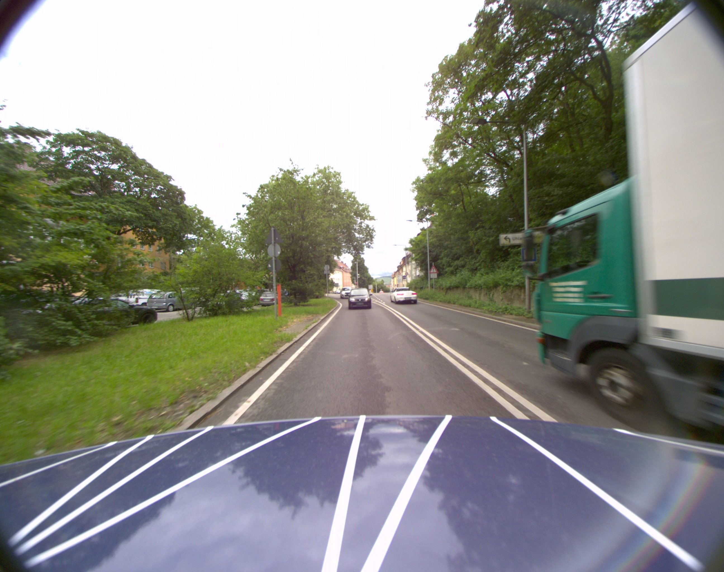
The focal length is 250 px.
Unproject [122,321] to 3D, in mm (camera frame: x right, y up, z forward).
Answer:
(-8579, -1155, 9052)

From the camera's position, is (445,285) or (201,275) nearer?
(201,275)

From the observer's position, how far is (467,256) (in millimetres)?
25752

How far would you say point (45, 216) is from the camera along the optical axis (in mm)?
7646

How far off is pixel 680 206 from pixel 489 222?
52.0 ft

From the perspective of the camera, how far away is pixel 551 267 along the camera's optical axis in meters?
11.9

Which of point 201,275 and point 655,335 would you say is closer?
point 655,335

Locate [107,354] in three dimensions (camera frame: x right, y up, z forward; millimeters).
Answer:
(-6314, -1619, 6263)

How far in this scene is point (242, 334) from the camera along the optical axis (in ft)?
26.4

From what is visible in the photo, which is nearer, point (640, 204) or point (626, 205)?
point (640, 204)

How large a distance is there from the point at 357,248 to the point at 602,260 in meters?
32.8

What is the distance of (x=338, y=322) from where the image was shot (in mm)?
12239

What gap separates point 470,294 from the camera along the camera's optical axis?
17.9 metres

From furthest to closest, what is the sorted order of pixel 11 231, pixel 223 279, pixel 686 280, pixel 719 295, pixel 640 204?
pixel 223 279 → pixel 11 231 → pixel 640 204 → pixel 686 280 → pixel 719 295

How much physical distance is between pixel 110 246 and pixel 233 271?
15.3ft

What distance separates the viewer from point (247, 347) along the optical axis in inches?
266

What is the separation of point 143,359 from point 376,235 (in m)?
32.3

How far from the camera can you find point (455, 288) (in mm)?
20605

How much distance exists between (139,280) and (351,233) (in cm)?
2586

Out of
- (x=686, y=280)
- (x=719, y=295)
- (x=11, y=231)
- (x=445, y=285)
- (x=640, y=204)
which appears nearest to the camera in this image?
(x=719, y=295)

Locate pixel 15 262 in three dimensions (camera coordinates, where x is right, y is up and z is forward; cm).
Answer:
(-879, 66, 643)

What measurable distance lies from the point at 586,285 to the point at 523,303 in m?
10.7

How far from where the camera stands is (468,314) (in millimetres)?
12968
